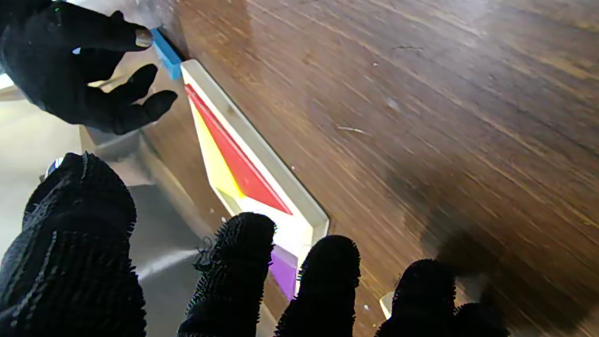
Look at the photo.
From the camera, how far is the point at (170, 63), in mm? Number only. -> 348
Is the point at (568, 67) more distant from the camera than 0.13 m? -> No
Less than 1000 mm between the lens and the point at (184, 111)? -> Yes
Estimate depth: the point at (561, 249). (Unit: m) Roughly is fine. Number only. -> 0.12
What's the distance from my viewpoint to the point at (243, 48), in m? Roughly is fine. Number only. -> 0.23
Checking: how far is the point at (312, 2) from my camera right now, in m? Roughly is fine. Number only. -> 0.16
